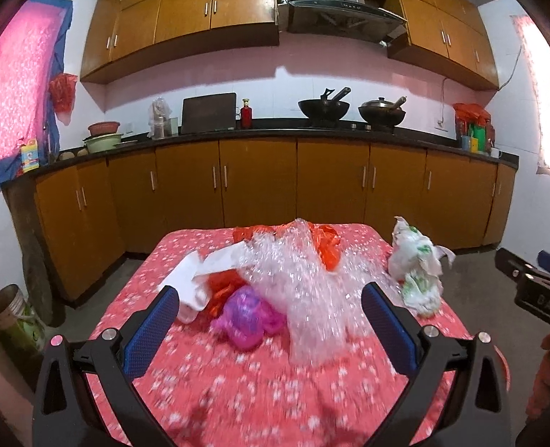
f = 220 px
the spot at pixel (368, 370) observed depth - 7.4 in
measured depth of the spot at pixel (115, 224) - 45.3 in
the spot at pixel (267, 219)–the spot at pixel (387, 181) distance - 26.4 in
distance from camera to the spot at pixel (387, 181) - 41.4 in
